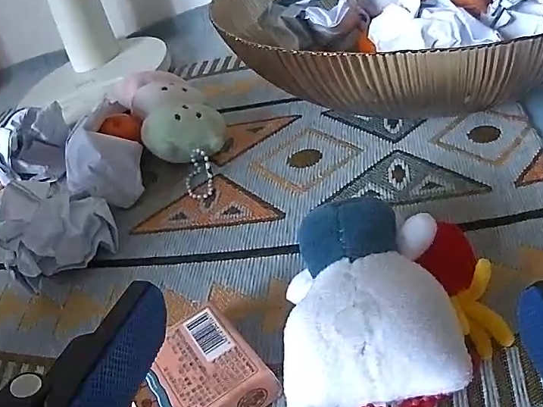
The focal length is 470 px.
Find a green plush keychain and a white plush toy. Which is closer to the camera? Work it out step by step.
Green plush keychain: at (183, 132), depth ≈ 25.2 cm
White plush toy: at (372, 348), depth ≈ 13.0 cm
Compare the depths: 13.0 < 25.2
Closer to the camera: white plush toy
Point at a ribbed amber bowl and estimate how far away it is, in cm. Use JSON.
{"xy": [410, 82], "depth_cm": 20.8}
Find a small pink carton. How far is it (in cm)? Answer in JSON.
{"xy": [198, 386], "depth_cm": 13.9}
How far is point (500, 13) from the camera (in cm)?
25.0
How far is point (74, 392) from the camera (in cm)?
6.4
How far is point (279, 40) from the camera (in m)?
0.31
